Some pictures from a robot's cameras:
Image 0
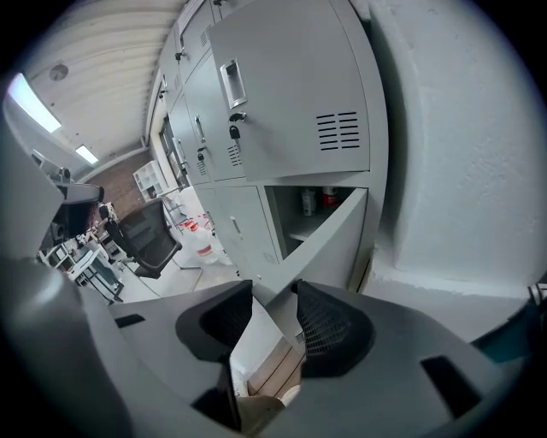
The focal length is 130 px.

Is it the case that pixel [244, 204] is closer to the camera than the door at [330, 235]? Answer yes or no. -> no
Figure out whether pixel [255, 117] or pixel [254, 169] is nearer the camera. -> pixel [255, 117]
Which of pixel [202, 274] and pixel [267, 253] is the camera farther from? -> pixel [202, 274]
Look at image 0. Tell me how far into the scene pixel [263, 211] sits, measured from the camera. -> 16.7 inches
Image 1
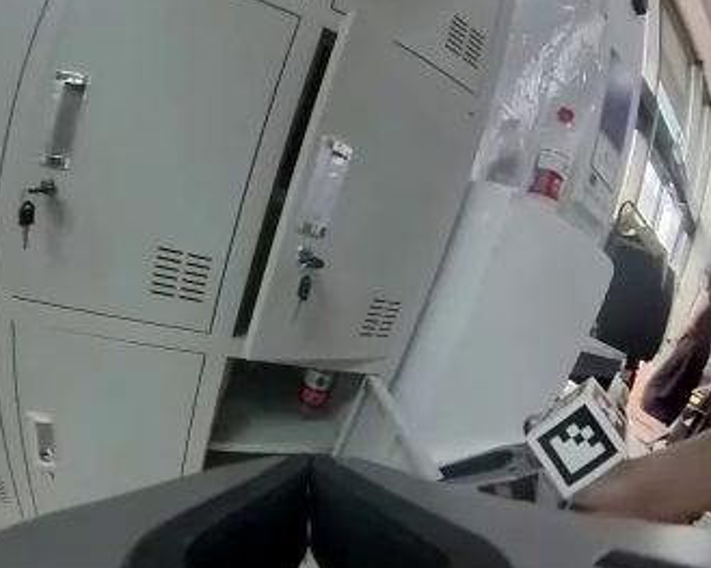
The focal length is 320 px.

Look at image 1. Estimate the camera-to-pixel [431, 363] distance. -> 21.7 inches
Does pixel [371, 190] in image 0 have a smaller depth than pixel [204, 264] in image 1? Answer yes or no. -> yes
